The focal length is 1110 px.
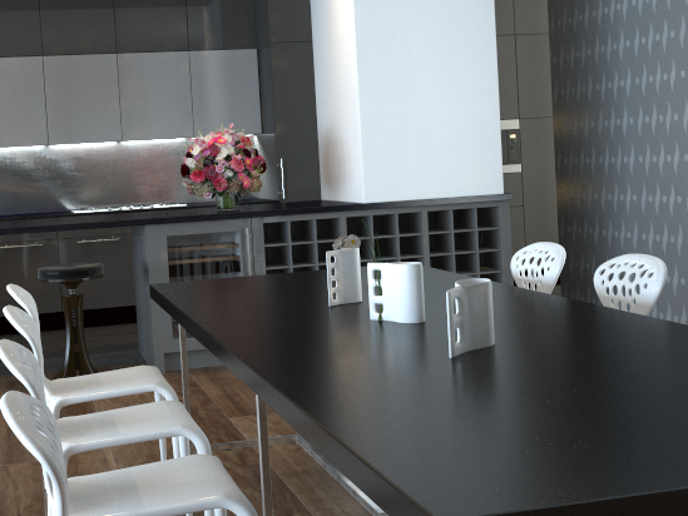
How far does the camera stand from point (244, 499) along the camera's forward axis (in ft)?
8.71

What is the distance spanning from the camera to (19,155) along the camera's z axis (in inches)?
361

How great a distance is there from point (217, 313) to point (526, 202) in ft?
20.6

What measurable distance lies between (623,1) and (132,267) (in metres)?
4.17

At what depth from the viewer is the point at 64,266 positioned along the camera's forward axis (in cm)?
640

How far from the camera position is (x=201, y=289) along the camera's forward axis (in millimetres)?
4465

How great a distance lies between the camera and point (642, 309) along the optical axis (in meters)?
3.82

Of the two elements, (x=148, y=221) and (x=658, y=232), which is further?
(x=658, y=232)

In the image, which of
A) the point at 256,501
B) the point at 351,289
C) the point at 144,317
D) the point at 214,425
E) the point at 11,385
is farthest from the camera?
the point at 144,317

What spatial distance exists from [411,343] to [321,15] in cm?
487

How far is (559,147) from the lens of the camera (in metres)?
8.25

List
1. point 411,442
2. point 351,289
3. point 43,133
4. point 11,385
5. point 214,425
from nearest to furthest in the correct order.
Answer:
point 411,442
point 351,289
point 214,425
point 11,385
point 43,133

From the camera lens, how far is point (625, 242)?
7.49 m

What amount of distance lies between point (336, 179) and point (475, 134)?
987 mm

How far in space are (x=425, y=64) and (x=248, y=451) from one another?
3101mm

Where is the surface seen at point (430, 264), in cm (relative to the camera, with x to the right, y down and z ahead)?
(57, 4, 740)

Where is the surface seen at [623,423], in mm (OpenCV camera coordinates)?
(497, 295, 2030)

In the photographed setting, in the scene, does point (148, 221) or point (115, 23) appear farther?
point (115, 23)

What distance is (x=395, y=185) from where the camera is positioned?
22.7 ft

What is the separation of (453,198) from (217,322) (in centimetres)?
371

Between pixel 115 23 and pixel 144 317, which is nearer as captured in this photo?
pixel 144 317

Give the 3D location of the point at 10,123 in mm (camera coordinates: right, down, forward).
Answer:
(-2685, -1083, 8785)

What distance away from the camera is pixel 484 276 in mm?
7515
